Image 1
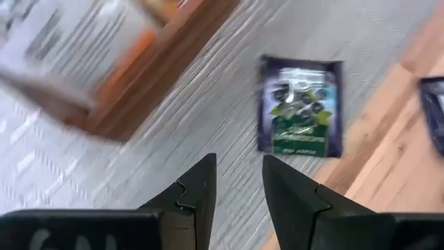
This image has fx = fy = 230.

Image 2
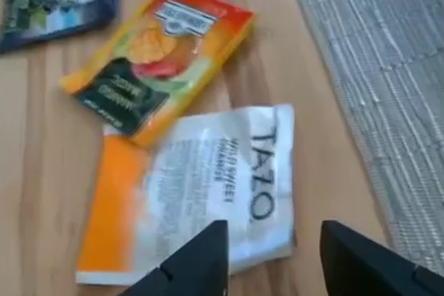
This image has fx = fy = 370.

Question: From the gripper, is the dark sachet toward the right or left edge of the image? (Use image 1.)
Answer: Right

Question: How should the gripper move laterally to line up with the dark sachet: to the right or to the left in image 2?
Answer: Left

